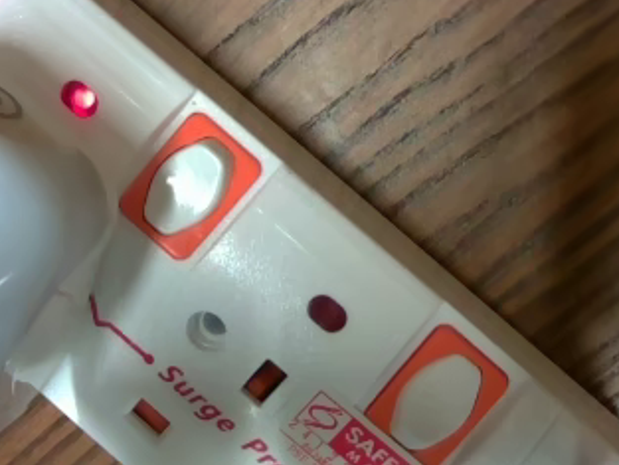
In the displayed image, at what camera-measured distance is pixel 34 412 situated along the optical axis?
15.7 centimetres

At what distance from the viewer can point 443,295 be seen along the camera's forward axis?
108 mm

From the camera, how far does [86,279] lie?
10.4cm

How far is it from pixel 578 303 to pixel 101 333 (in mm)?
88

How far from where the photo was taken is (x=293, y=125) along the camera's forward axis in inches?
4.94

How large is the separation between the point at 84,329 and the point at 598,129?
0.098 m

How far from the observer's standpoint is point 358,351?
106 mm

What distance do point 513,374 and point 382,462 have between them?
1.03 inches

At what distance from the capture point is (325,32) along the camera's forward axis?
0.394 ft

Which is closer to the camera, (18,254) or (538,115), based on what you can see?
(18,254)

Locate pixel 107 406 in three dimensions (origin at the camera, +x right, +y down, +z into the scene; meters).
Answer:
(-0.037, 0.032, 0.118)

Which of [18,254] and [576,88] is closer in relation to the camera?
[18,254]

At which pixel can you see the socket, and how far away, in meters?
(275,367), 0.109 meters

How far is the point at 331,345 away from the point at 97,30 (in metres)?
0.066

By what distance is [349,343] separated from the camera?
4.19 inches

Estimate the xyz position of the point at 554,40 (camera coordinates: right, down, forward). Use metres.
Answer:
(0.042, -0.033, 0.111)

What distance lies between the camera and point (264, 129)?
11.6cm

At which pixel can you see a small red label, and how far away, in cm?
(362, 452), 10.8 cm
